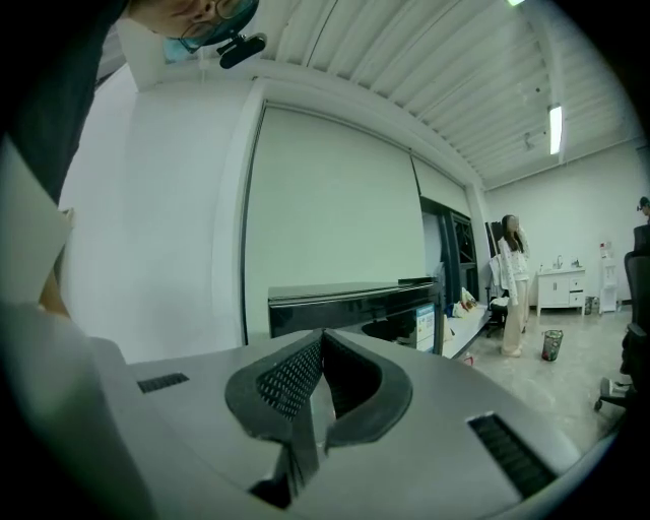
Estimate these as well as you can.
Q: distance between the point at (355, 302) and the spot at (200, 178)? Measure in mm.

990 mm.

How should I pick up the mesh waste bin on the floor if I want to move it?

Grip the rim, keep it upright

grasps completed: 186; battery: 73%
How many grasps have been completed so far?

186 grasps

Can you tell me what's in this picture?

A fisheye view past a dark gripper shows a white room with a person in light clothes standing near a white cabinet, a pale blind, and part of someone's face with glasses at the top.

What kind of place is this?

It's a white-walled indoor room with a shiny grey floor, like an office or workshop.

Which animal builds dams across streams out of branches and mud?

The beaver

The point at (355, 302) — depth? Measure in mm.

242 mm.

